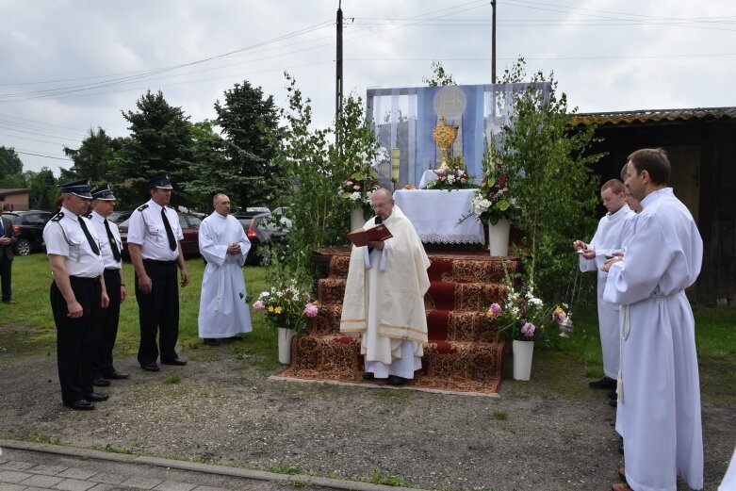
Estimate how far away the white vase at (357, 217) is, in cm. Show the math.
Edge pixels: (357, 206), (357, 229)
Actual span ≈ 32.4 cm
Span in the image = 229 - 206 = 23 px
Focal length ≈ 650 px
Distance = focal length · actual span / span in the image = 650 · 32.4 / 23 = 915.7 cm
